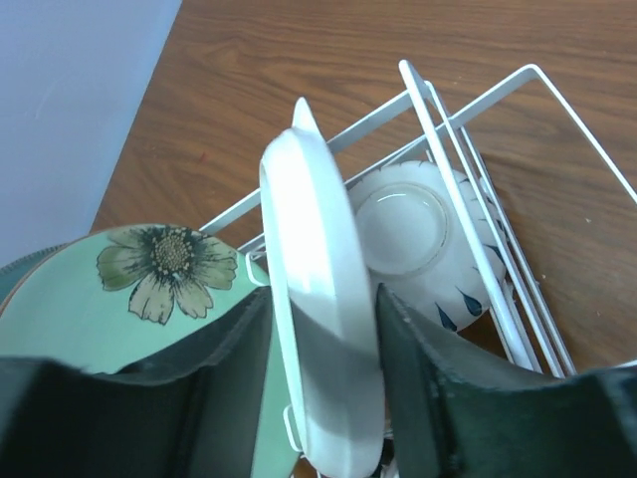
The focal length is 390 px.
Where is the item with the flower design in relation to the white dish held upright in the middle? It is next to the white dish, on its left.
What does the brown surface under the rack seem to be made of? Wood, or a wood-look material.
Gripper aimed at the spot seen at (308, 218), within 1 cm? Reply YES or NO. NO
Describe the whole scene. A white wire rack holding dishes stands on a brown wood-grain surface. A white dish is upright between dark gripper fingers, with a pale green piece with a flower design on its left and a white piece with dark blue marks behind it. A plain pale blue-grey surface fills the upper left corner.
